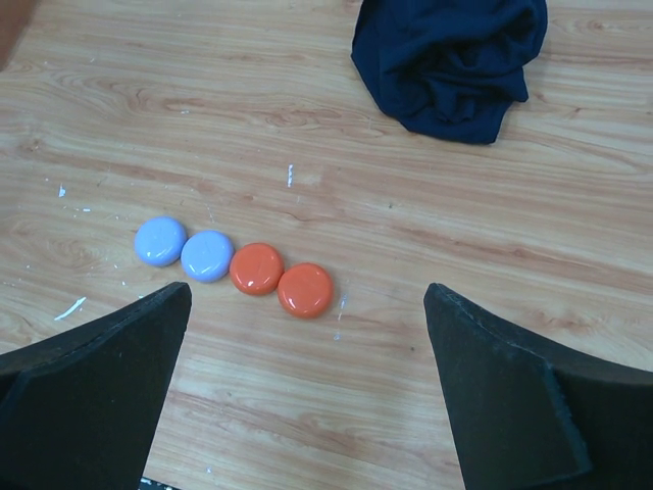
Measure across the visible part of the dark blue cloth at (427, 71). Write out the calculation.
Actual size ≈ 16.4 cm
Opposite edges: (359, 71), (522, 71)
Apparent size = 522 - 359 = 163 px
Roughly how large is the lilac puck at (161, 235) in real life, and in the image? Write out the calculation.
Actual size ≈ 4.9 cm
Opposite edges: (150, 265), (169, 216)
Apparent size = √((169 - 150)² + (265 - 216)²) = 53 px
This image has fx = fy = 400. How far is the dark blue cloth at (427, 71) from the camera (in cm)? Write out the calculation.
Distance = focal length × actual size / apparent size = 400 × 16.4 / 163 = 40.2 cm
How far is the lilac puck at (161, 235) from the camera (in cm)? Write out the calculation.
Distance = focal length × actual size / apparent size = 400 × 4.9 / 53 = 37.0 cm
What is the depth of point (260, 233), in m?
0.39
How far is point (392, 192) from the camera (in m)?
0.39
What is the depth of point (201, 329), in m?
0.36
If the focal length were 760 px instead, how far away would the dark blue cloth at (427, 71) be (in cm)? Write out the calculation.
Distance = focal length × actual size / apparent size = 760 × 16.4 / 163 = 76.5 cm
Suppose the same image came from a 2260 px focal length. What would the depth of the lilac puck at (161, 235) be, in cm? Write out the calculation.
Distance = focal length × actual size / apparent size = 2260 × 4.9 / 53 = 208.9 cm
